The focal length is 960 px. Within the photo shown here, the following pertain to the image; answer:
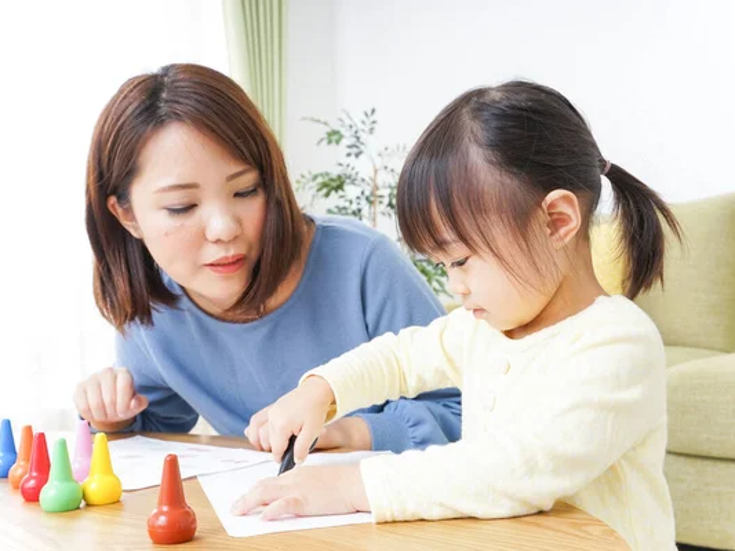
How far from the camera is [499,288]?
98 centimetres

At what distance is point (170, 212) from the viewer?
1.35m

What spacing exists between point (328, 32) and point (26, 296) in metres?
2.44

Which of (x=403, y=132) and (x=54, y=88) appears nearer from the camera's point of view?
(x=54, y=88)

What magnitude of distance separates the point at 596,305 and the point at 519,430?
0.17 m

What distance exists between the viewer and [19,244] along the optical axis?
3674 mm

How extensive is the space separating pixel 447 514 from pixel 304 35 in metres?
4.62

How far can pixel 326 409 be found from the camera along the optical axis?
1.08m

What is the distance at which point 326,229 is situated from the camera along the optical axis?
157 centimetres

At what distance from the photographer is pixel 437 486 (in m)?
0.85

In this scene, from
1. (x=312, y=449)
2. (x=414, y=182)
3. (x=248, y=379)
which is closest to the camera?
(x=414, y=182)

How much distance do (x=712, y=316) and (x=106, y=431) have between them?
249 centimetres

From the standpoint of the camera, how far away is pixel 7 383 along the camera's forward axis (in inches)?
144

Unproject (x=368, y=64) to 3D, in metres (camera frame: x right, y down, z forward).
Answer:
(0.01, -1.14, 5.17)

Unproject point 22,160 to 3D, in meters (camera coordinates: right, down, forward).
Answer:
(-1.33, -0.45, 3.68)

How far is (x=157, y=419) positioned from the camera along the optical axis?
1634mm

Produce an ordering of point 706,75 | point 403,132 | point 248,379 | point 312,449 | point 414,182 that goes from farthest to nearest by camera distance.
1. point 403,132
2. point 706,75
3. point 248,379
4. point 312,449
5. point 414,182

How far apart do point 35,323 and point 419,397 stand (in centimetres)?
268

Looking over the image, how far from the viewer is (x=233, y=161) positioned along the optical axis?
1341 mm

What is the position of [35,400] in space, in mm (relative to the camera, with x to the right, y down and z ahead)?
(-1304, 490, 3733)

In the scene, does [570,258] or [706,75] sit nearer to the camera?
[570,258]

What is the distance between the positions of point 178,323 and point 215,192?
324 mm

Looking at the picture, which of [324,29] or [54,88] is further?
[324,29]
